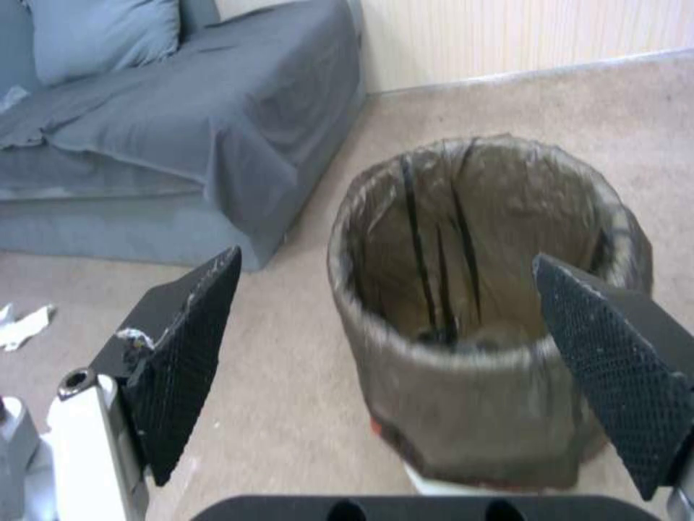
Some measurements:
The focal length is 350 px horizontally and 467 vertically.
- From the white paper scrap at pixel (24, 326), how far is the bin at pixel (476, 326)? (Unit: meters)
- Around 1.112 m.
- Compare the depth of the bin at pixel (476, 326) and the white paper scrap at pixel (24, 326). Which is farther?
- The white paper scrap.
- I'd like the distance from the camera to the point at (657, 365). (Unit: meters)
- Around 0.067 m.
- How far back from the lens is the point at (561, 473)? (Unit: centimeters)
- Around 25.3 cm.
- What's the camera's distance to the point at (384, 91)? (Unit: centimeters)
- Around 131.4 cm.
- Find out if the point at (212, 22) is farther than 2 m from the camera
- No.
